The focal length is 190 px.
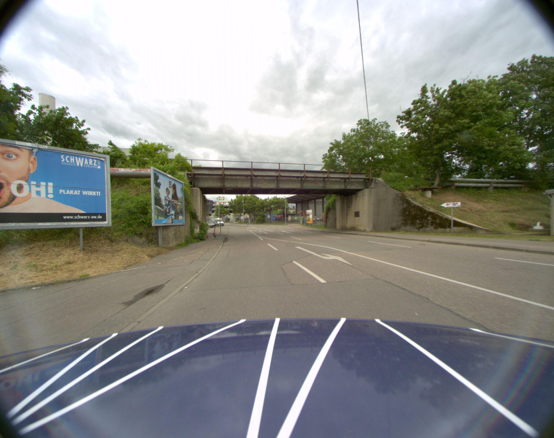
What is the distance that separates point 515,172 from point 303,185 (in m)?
25.2

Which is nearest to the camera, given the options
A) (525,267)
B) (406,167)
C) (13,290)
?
(13,290)

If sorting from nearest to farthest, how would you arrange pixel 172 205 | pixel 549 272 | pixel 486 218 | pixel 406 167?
pixel 549 272
pixel 172 205
pixel 486 218
pixel 406 167

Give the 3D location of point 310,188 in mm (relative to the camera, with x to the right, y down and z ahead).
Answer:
(3227, -3240, 19218)

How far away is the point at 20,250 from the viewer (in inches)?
267

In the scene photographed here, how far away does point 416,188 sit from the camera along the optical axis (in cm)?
1806

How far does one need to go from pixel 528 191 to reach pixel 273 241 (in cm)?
2920

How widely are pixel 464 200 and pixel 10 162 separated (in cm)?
2855

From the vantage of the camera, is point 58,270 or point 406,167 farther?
point 406,167

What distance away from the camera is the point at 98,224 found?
7562 mm

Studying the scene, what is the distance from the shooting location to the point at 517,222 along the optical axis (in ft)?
48.8

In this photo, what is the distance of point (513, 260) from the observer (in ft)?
23.1

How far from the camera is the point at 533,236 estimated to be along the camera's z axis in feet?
43.9

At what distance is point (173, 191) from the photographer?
11.5 m

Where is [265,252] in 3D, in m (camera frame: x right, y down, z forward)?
(-0.69, 1.67, 10.45)

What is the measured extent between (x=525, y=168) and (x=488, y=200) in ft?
26.7

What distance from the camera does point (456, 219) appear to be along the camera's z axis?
14684 millimetres

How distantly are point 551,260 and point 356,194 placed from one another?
16972mm

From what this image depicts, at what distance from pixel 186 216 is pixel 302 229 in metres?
24.3

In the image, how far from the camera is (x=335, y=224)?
27.0 metres

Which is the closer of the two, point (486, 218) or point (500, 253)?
point (500, 253)

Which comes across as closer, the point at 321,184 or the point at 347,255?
the point at 347,255

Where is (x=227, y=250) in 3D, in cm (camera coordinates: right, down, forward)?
(-319, 180, 1215)
